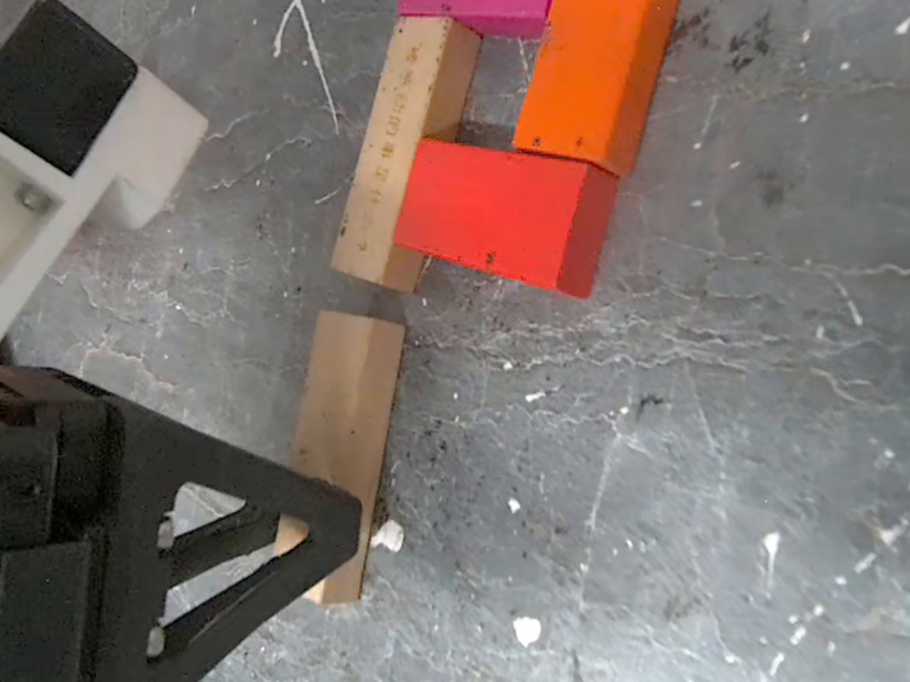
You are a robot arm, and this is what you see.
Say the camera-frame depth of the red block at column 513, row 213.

21.7 cm

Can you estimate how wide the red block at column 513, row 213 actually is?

3.0 cm

